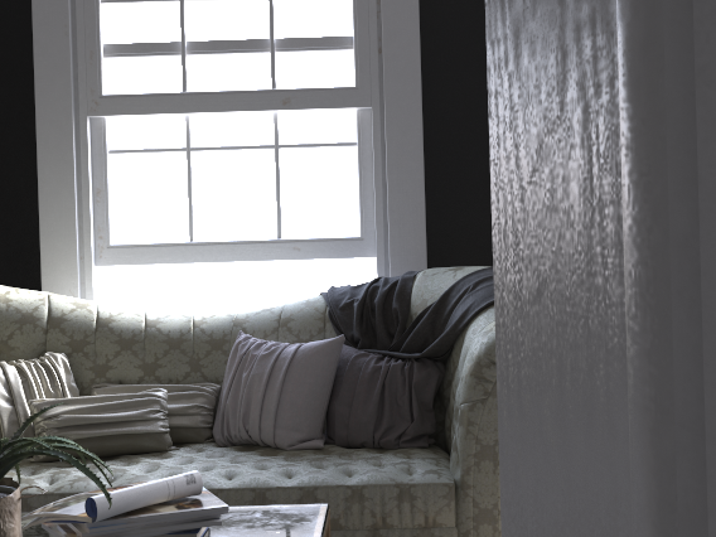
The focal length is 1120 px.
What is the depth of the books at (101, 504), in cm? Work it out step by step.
Endpoints: (24, 521), (202, 485)
True size ~ 42.2 cm
Size in the image = sqrt((202 - 24)**2 + (521 - 485)**2) = 182 px
Distance from the camera = focal length * true size / size in the image = 1120 * 42.2 / 182 = 259.7 cm
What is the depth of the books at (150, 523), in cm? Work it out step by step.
Endpoints: (80, 534), (227, 506)
True size ~ 34.8 cm
Size in the image = sqrt((227 - 80)**2 + (534 - 506)**2) = 150 px
Distance from the camera = focal length * true size / size in the image = 1120 * 34.8 / 150 = 259.8 cm
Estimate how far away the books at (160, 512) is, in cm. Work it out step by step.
Endpoints: (86, 532), (219, 498)
True size ~ 31.8 cm
Size in the image = sqrt((219 - 86)**2 + (532 - 498)**2) = 137 px
Distance from the camera = focal length * true size / size in the image = 1120 * 31.8 / 137 = 260.0 cm
